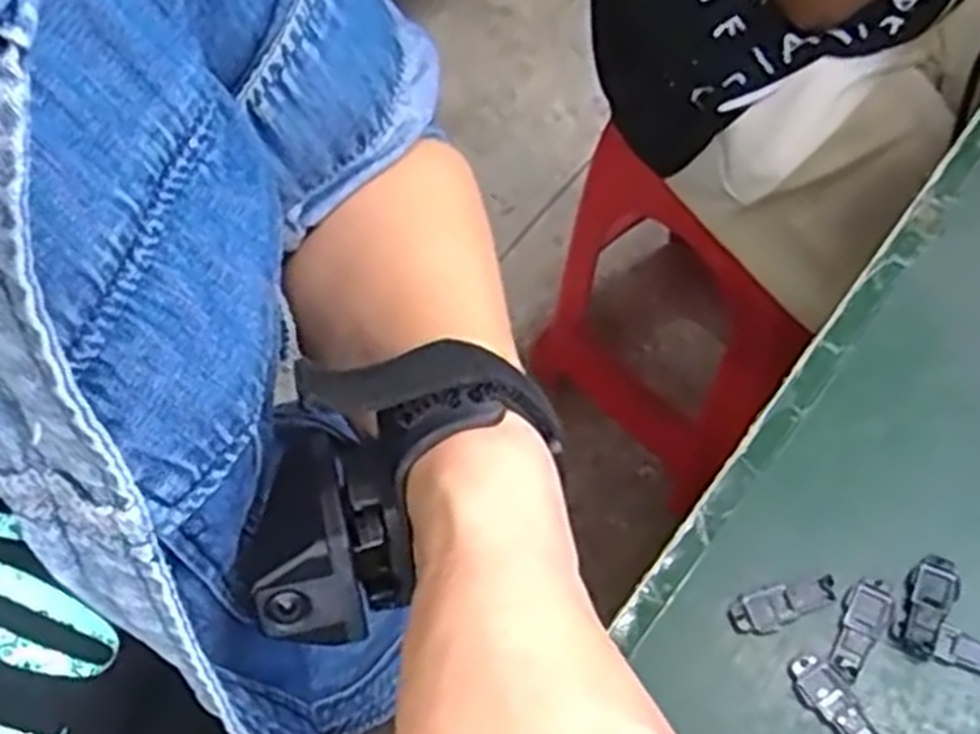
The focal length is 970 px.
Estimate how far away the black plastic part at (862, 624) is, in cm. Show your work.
Endpoints: (873, 580), (850, 682)
Real span ≈ 3.8 cm
Span in pixels = √((873 − 850)² + (682 − 580)²) = 105 px
Depth = focal length × real span / span in pixels = 970 × 3.8 / 105 = 35.1 cm
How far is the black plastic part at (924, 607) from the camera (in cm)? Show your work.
Endpoints: (945, 559), (903, 650)
Real span ≈ 3.7 cm
Span in pixels = √((945 − 903)² + (650 − 559)²) = 100 px
Depth = focal length × real span / span in pixels = 970 × 3.7 / 100 = 35.9 cm
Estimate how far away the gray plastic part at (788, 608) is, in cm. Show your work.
Endpoints: (730, 623), (835, 585)
Real span ≈ 4.1 cm
Span in pixels = √((835 − 730)² + (623 − 585)²) = 112 px
Depth = focal length × real span / span in pixels = 970 × 4.1 / 112 = 35.5 cm
